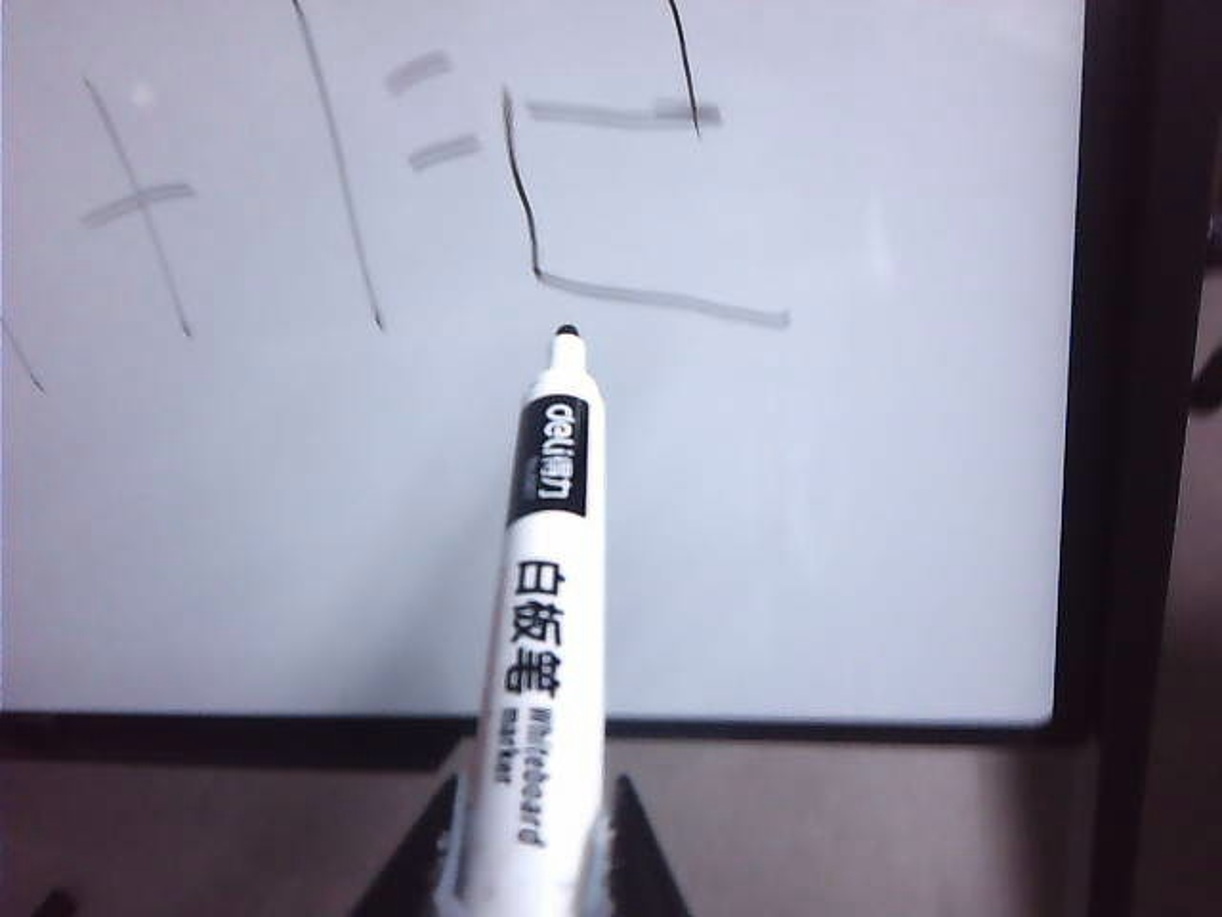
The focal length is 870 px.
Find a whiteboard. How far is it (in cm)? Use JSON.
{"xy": [841, 516], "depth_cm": 38.4}
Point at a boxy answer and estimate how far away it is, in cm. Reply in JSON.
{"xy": [631, 191], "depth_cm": 32.9}
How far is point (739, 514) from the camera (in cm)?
39.3
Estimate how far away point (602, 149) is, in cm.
32.3
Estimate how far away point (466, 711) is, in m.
0.49
